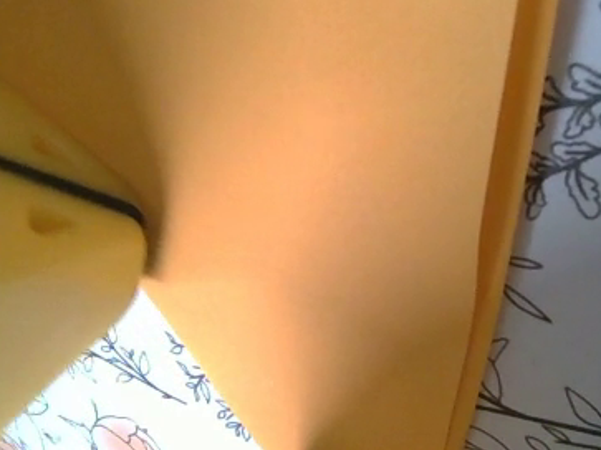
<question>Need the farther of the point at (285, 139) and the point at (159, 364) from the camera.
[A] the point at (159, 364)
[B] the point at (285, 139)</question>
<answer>A</answer>
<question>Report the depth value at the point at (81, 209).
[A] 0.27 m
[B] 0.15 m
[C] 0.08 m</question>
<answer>C</answer>
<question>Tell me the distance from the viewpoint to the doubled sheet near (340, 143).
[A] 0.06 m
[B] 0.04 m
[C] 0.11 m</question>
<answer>A</answer>
